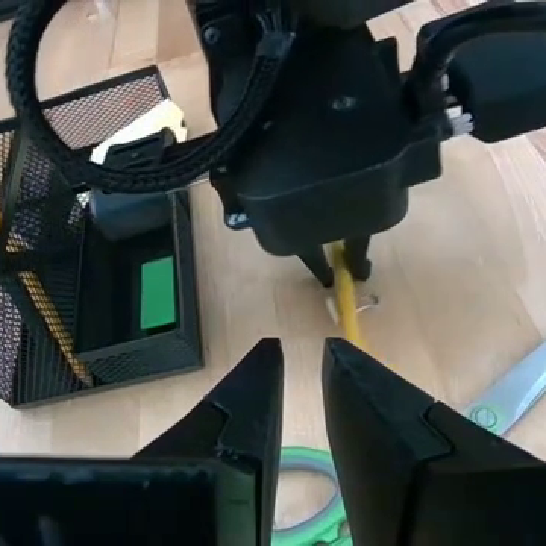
Question: Would the green block at [156, 291] get closer to the centre if the camera's view shifted right?
Answer: No

Question: Should a stitched panorama frame go on the right or left edge to reveal more space on the side of the gripper opposite the green block at [156, 291]?
Answer: Right

